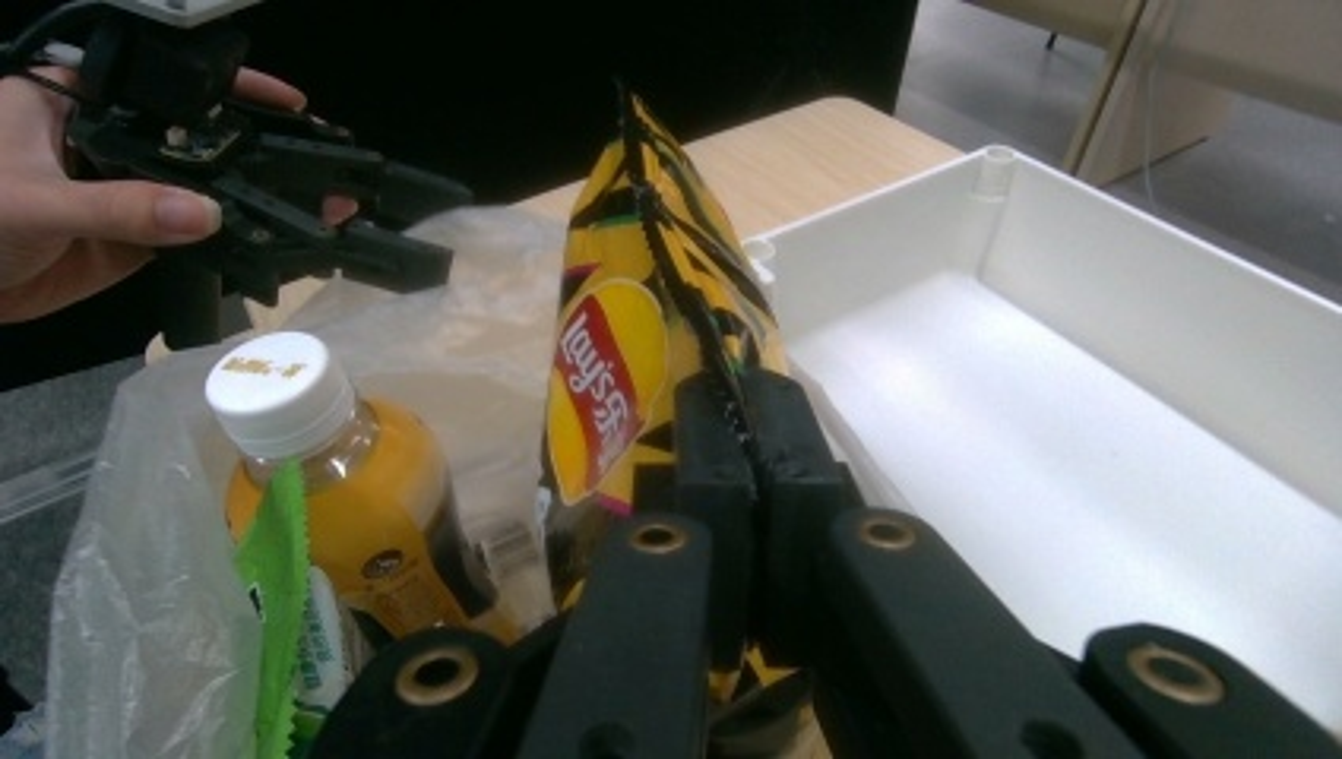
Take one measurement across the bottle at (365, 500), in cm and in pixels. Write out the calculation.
True span: about 4.6 cm
Edge pixels: (314, 565), (422, 428)
Span in pixels = sqrt((422 - 314)^2 + (565 - 428)^2) = 174 px
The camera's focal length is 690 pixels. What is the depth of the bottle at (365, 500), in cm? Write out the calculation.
Distance from the camera = focal length * true span / span in pixels = 690 * 4.6 / 174 = 18.2 cm
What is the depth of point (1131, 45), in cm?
141.3
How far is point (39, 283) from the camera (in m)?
0.254
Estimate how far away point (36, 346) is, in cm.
121.0
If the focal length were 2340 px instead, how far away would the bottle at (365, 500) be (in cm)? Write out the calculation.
Distance from the camera = focal length * true span / span in pixels = 2340 * 4.6 / 174 = 61.9 cm
